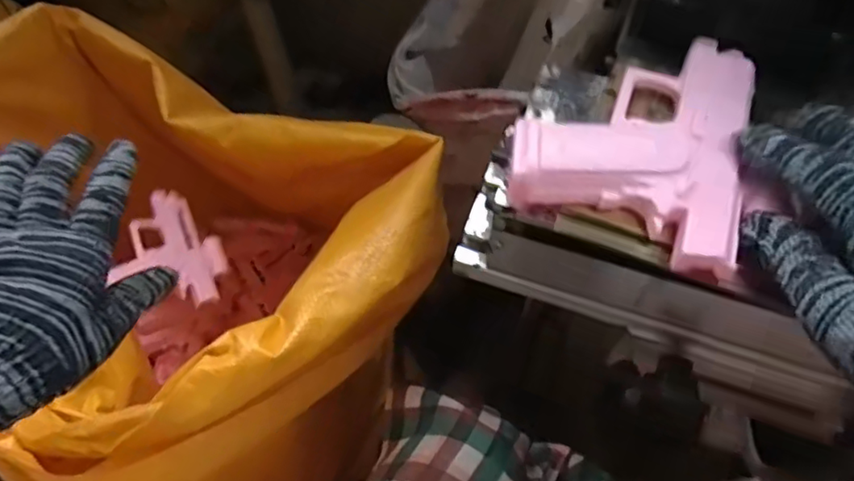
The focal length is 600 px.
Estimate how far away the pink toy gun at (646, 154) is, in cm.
29.9
